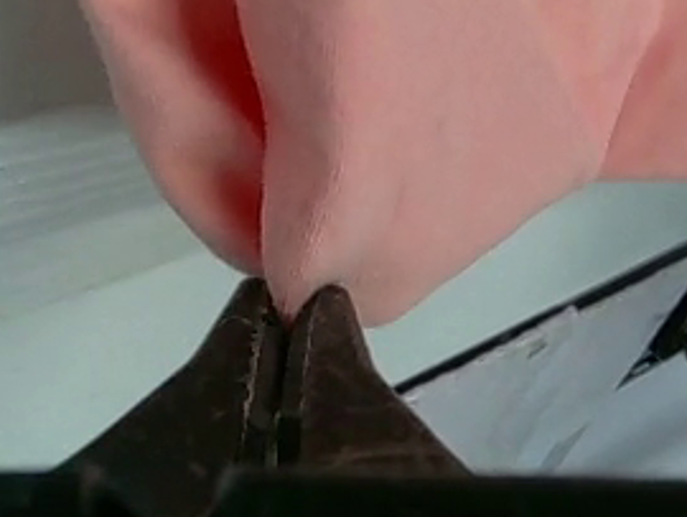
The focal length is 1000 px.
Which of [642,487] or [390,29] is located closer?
[642,487]

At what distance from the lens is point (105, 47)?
134 millimetres

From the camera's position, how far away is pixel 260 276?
144 millimetres

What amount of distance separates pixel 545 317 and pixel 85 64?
24.3 cm

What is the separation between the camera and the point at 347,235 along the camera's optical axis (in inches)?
5.58

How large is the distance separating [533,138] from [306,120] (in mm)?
71

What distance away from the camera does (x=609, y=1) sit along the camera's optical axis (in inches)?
8.26

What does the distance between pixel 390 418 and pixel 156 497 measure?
0.028m

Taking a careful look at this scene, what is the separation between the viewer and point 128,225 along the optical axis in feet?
0.632

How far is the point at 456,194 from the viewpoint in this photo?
0.174 meters

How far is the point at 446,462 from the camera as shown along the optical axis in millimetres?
85

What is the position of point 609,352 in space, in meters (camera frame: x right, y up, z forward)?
(0.115, -0.040, 0.435)

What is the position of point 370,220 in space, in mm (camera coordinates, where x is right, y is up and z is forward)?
(4, 6, 147)

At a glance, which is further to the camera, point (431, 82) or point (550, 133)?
point (550, 133)

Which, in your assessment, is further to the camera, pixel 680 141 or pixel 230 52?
pixel 680 141

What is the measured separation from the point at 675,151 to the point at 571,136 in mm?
45

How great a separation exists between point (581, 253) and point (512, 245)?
0.049 meters

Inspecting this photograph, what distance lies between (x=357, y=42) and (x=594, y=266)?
0.808ft

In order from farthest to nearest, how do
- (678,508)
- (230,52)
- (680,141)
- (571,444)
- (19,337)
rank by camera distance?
1. (571,444)
2. (680,141)
3. (19,337)
4. (230,52)
5. (678,508)

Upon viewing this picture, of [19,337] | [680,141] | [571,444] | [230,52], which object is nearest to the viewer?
[230,52]

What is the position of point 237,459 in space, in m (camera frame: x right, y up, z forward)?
(-0.009, -0.016, 0.084)

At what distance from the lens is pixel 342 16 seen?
13.5 cm

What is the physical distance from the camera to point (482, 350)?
1.140 feet
